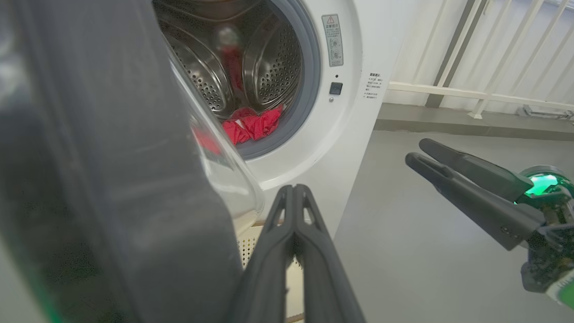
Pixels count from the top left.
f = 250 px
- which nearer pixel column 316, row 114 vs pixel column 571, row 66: pixel column 316, row 114
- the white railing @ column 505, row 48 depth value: 48.2 in
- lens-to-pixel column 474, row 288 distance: 25.5 in
